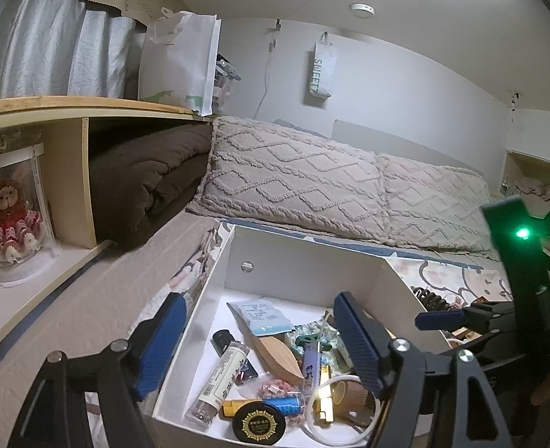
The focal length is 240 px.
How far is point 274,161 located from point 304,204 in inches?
6.72

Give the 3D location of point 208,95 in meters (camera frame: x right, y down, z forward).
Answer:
(-0.225, -0.450, 0.743)

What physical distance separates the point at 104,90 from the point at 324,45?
1015mm

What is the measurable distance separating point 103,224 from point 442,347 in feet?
1.840

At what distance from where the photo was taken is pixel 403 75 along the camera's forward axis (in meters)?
1.069

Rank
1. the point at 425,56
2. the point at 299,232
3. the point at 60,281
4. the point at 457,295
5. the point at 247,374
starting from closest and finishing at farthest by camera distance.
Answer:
the point at 247,374 < the point at 60,281 < the point at 457,295 < the point at 299,232 < the point at 425,56

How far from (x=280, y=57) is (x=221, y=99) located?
1.735ft

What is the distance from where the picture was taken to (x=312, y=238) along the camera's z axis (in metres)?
0.654

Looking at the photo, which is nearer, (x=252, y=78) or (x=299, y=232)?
(x=299, y=232)

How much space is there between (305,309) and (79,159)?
46.7 cm

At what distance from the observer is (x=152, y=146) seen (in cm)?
48.6

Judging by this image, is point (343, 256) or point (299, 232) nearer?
point (343, 256)

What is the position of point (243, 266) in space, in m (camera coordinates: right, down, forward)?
(-0.051, 0.068, 0.389)

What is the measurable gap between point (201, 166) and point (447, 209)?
0.966 meters

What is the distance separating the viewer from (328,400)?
208mm

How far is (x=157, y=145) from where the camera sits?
0.499 metres

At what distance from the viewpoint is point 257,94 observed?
1.184m

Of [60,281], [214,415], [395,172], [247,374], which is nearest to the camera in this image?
[214,415]

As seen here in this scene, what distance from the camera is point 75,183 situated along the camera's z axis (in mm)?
318

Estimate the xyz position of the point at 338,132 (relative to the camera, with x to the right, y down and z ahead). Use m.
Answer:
(0.347, -0.492, 1.231)

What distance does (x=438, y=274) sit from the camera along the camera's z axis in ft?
1.802

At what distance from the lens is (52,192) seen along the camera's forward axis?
31.8cm

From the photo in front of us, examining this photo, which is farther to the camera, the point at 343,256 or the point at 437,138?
the point at 437,138
